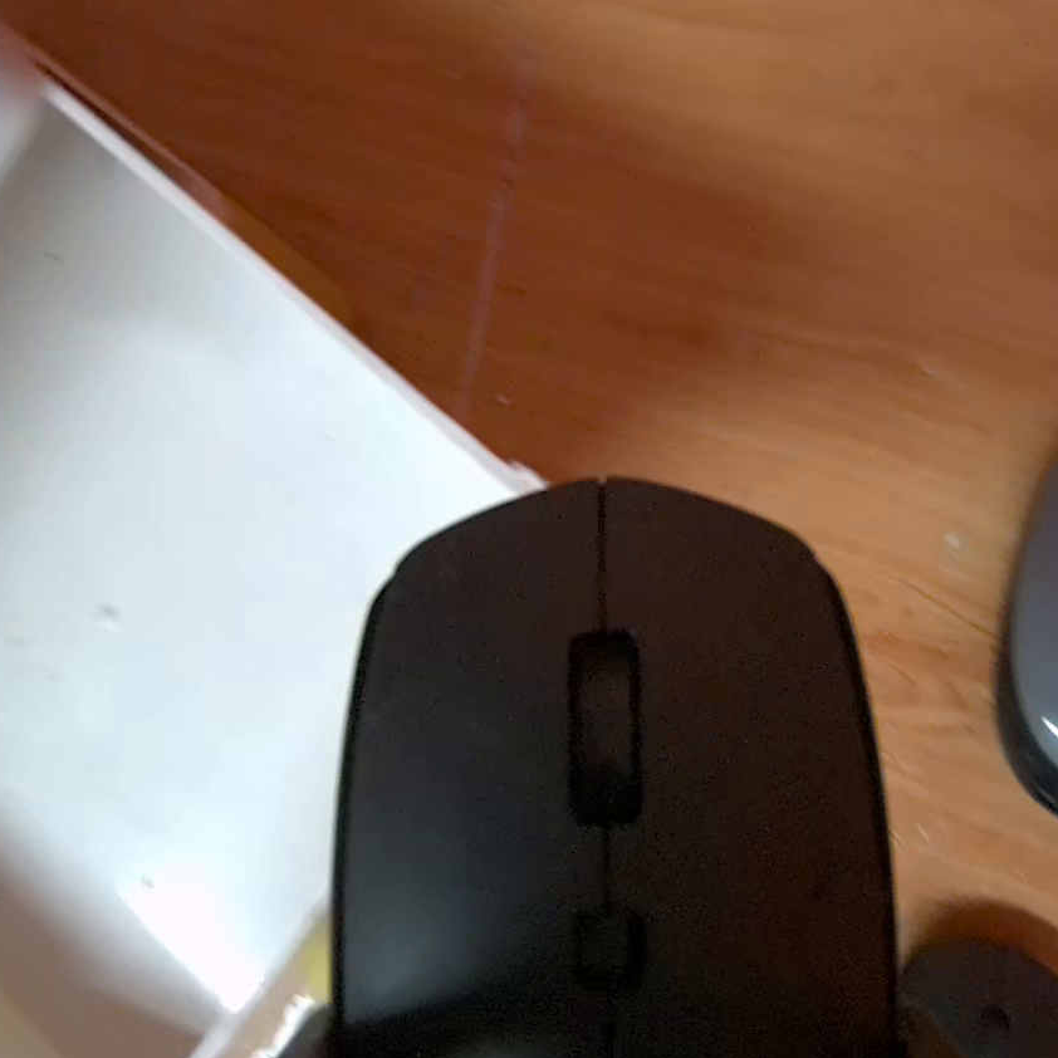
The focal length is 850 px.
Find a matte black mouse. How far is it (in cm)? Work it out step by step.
Position in the image: (617, 940)
Opposite edges: (336, 913), (892, 913)
Size in the image = 892 - 336 = 556 px
Actual size ≈ 5.5 cm
Distance = focal length × actual size / size in the image = 850 × 5.5 / 556 = 8.4 cm
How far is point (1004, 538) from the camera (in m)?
0.261
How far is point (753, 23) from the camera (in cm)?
28.1
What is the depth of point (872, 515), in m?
0.267
